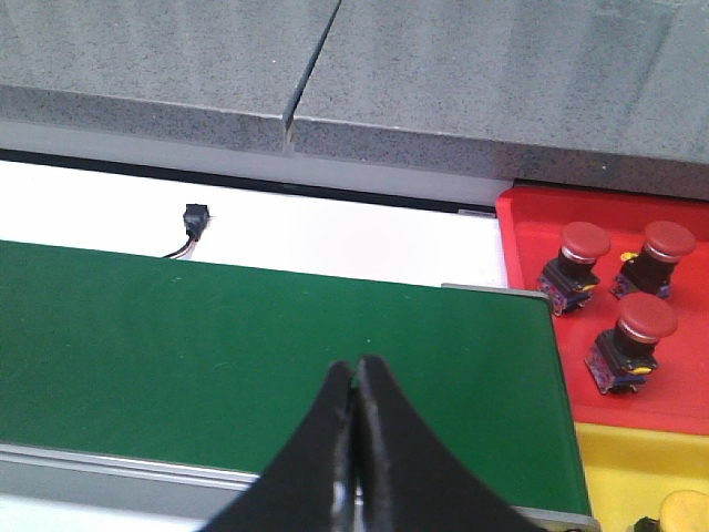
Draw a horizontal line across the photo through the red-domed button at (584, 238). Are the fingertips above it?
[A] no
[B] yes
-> [A]
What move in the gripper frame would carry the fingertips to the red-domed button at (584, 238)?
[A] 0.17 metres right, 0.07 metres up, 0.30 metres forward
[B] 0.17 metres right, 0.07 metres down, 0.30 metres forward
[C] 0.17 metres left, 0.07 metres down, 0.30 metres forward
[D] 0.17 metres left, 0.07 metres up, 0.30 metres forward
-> [B]
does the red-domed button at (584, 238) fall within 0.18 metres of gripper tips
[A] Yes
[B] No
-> [B]
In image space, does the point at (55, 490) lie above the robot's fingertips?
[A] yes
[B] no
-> [B]
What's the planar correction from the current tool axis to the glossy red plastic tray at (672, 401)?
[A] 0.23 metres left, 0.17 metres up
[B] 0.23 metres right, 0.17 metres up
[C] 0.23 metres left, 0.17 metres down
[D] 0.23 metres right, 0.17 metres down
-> [D]
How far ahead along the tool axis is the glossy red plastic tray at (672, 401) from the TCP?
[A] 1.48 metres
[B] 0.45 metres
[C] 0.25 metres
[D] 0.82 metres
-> [C]
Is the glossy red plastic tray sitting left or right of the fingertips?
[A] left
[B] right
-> [B]
